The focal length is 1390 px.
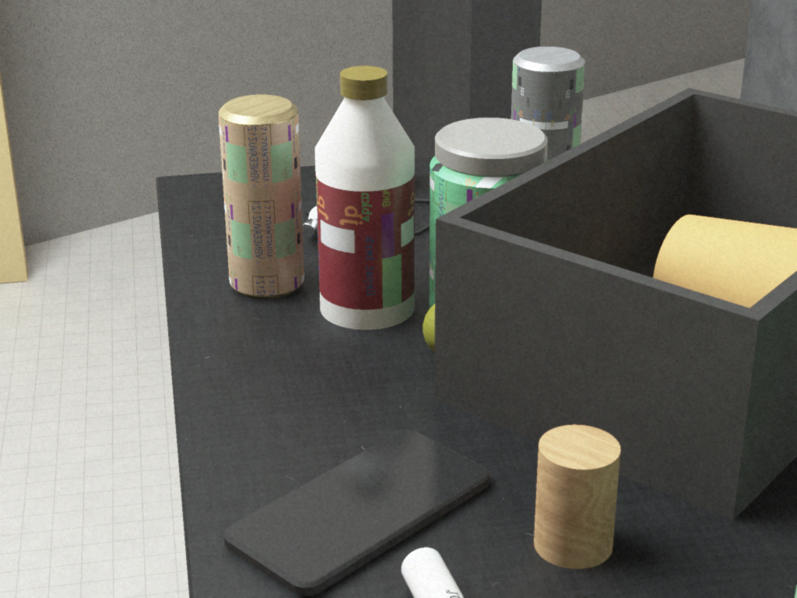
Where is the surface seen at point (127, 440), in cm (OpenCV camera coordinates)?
(-47.4, 24.7, 242.2)

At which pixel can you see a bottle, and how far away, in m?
(366, 208), 0.887 m

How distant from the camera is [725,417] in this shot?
2.343ft

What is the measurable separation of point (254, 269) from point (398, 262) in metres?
0.107

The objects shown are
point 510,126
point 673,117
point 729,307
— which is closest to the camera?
point 729,307

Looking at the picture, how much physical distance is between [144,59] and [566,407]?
253.3 cm

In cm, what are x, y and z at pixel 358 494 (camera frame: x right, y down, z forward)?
(-2.2, 10.5, 74.4)

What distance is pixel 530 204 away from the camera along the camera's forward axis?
2.796 feet

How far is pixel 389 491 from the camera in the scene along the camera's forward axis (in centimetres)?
74.5

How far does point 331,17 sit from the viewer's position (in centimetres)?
340.8

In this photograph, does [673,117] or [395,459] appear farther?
[673,117]

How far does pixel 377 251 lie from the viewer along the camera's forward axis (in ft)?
2.959

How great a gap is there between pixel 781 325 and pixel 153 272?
7.954 feet

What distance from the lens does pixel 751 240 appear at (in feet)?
2.779

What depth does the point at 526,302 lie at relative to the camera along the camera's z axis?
0.772 meters

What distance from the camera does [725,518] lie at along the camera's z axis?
2.416 ft

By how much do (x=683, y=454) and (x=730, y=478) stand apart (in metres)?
0.028

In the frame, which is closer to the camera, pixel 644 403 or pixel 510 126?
pixel 644 403
